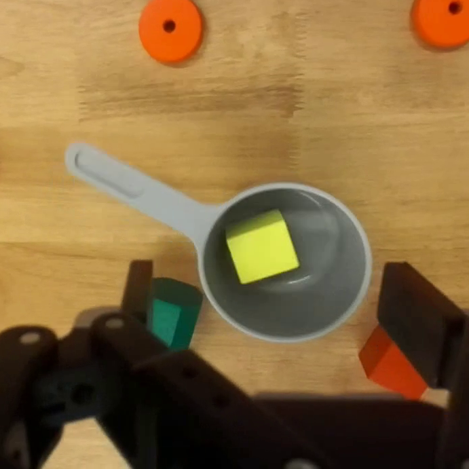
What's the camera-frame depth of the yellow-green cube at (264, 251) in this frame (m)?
0.280
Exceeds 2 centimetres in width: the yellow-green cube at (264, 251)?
yep
